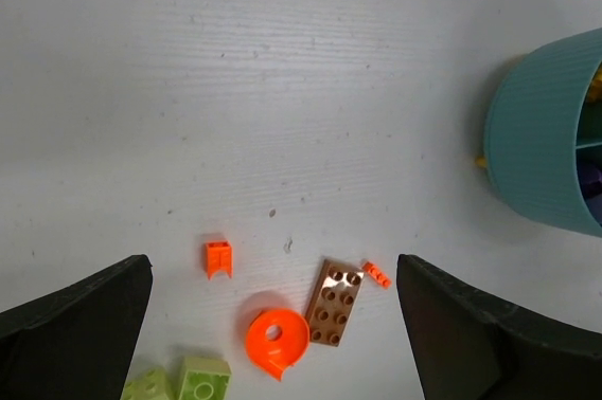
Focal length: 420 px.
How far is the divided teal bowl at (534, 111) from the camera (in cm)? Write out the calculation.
Actual size ≈ 13.0 cm
Edges: (550, 225), (554, 43)
Size in pixels = sqrt((554 - 550)^2 + (225 - 43)^2) = 182 px
Distance from the camera = focal length * actual size / size in pixels = 420 * 13.0 / 182 = 30.0 cm
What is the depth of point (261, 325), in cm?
29.4
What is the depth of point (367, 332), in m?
0.339
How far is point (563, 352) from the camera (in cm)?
6.0
